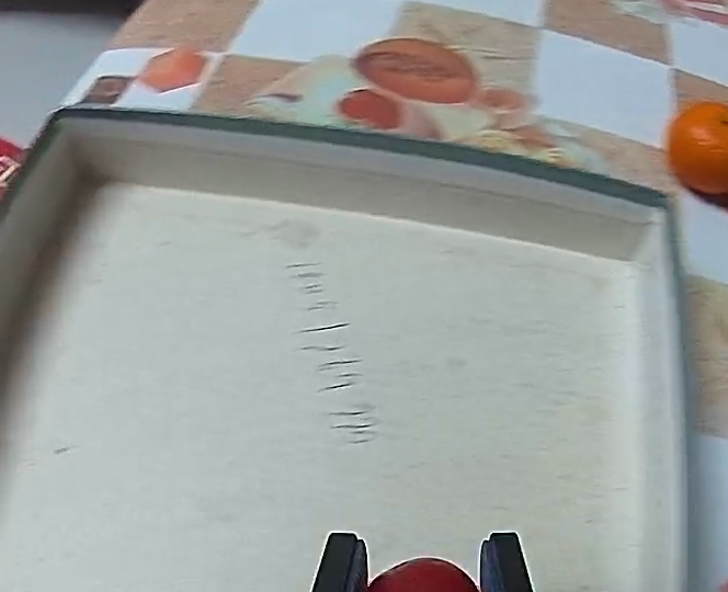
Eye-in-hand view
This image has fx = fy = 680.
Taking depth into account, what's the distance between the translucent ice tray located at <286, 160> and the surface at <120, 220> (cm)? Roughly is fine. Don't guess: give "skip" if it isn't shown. skip
